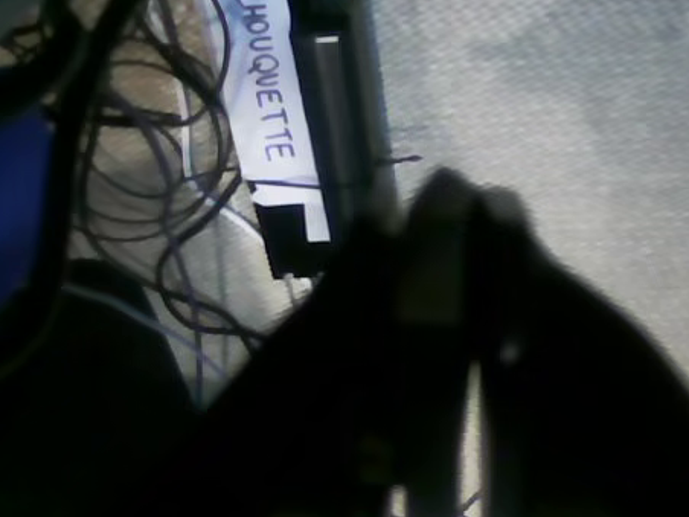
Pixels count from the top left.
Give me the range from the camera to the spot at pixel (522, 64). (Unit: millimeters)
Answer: It's 561 millimeters away.
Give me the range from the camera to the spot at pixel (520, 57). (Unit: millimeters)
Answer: It's 559 millimeters away.
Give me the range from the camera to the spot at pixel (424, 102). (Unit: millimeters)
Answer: It's 585 millimeters away.
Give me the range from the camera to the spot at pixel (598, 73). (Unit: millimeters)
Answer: It's 556 millimeters away.
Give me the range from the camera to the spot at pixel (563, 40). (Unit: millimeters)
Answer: It's 548 millimeters away.
